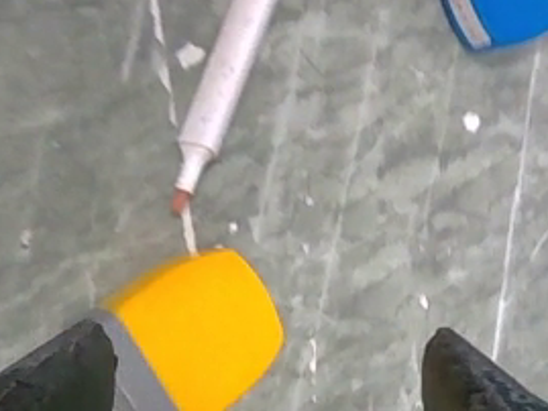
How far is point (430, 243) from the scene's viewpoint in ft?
1.03

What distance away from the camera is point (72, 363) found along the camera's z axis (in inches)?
4.81

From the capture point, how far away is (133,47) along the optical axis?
0.856 ft

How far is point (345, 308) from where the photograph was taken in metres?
0.29

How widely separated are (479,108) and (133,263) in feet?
0.48

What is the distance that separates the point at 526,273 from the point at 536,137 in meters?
0.05

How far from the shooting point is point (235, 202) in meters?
0.28

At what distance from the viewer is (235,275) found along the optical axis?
251 mm

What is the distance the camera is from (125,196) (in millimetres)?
258

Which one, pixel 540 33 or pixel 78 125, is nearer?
pixel 78 125

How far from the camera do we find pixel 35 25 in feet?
0.81

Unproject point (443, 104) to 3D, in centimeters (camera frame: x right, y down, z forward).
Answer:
(6.1, -3.6, 31.7)

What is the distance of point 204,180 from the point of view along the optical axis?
0.27m

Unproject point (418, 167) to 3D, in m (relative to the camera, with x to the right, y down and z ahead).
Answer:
(0.051, -0.013, 0.311)

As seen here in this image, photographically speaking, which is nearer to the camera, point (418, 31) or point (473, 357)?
point (473, 357)

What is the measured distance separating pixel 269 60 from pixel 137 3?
46 mm

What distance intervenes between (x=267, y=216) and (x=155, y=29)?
0.220ft

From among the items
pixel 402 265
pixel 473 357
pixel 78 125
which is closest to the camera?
pixel 473 357

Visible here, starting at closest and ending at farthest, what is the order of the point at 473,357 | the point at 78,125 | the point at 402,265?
the point at 473,357 < the point at 78,125 < the point at 402,265

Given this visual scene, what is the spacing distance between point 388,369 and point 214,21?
13.0cm

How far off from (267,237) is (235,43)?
0.06 metres

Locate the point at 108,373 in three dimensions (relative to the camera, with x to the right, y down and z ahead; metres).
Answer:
(-0.027, 0.028, 0.146)
